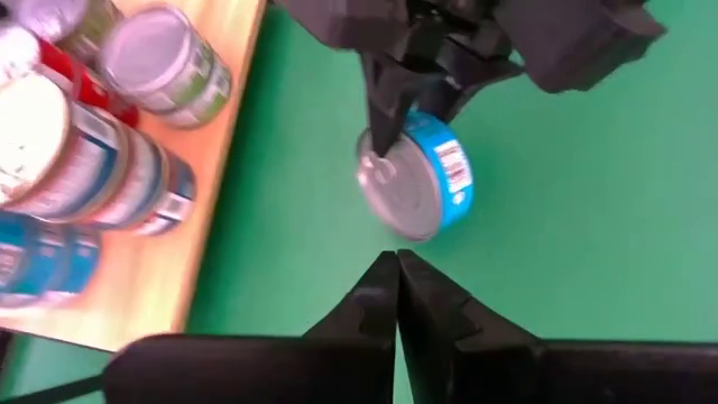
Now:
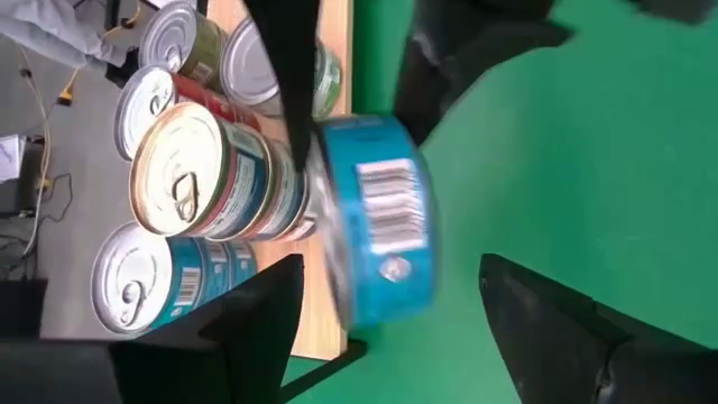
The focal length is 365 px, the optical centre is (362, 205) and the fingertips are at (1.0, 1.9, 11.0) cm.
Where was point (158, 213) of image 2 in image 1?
out of view
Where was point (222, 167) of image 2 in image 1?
[60, 148]
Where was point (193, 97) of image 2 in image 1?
[61, 71]
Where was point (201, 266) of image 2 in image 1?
[24, 246]
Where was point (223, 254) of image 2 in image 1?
[60, 237]
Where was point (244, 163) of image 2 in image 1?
[90, 149]
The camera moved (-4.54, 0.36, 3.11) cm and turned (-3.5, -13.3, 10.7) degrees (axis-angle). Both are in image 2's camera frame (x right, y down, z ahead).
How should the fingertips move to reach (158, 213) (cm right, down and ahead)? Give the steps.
Match in image 1: out of view, so can't triangulate
Depth by eye ≈ 22.7 cm
Right of the camera = (x - centre x) × depth / focal length = (158 - 362) × 22.7 / 365 = -12.7 cm
Down from the camera = (y - centre y) × depth / focal length = (213 - 205) × 22.7 / 365 = 0.5 cm
From the fingertips = (right, down, depth) - fingertips = (-12.7, 0.5, 22.7) - (1.0, 1.9, 11.0) = (-13.7, -1.4, 11.7) cm
Between the fingers? no
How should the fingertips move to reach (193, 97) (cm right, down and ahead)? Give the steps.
Match in image 1: (61, 71)
Lens distortion: small, but there's too little parallax to triangulate reliably
Depth by eye ≈ 30.0 cm
Right of the camera ≈ -14.0 cm
Down from the camera ≈ -9.0 cm
From the fingertips = (right, down, depth) - fingertips = (-14.0, -9.0, 30.0) - (1.0, 1.9, 11.0) = (-15.0, -10.9, 19.0) cm
Between the fingers? no
